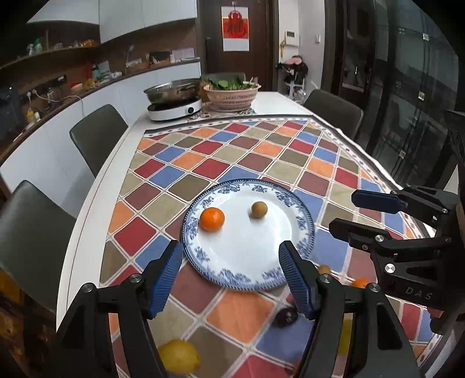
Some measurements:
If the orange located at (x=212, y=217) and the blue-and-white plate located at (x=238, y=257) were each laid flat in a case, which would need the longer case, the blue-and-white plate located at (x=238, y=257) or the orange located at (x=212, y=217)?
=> the blue-and-white plate
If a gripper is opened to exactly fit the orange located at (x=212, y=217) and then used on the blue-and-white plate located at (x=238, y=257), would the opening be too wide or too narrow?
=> too narrow
